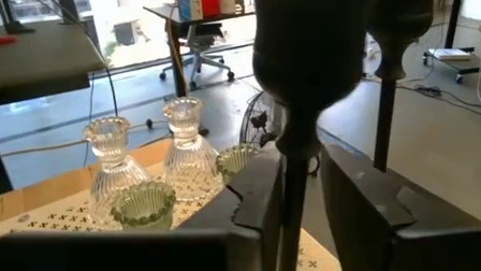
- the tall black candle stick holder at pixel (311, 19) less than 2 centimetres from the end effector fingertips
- no
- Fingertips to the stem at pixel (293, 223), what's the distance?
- roughly 0.9 inches
